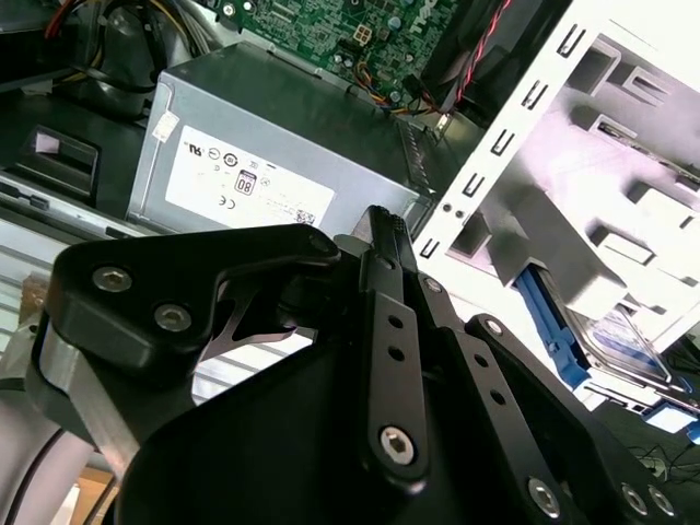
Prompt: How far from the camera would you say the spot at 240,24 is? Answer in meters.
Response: 0.302 meters

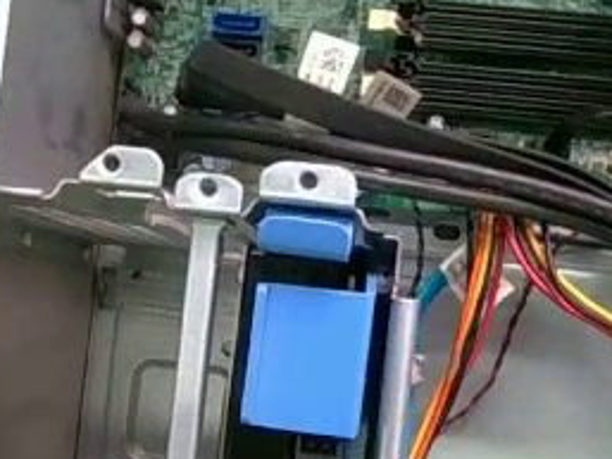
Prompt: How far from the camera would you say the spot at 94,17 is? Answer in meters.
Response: 0.300 meters

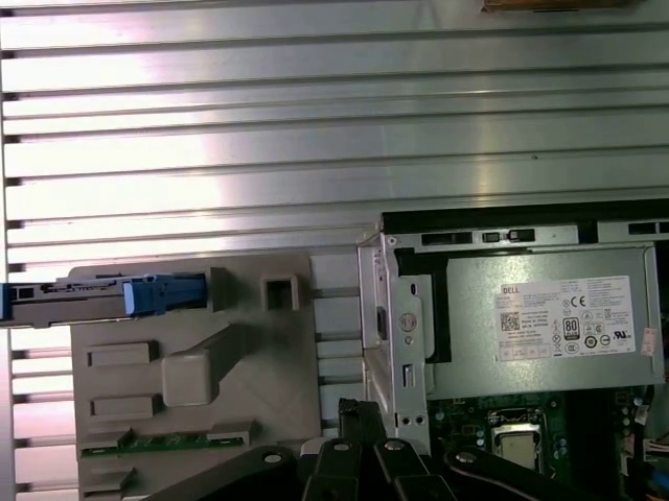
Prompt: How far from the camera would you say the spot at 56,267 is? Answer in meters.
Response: 0.375 meters

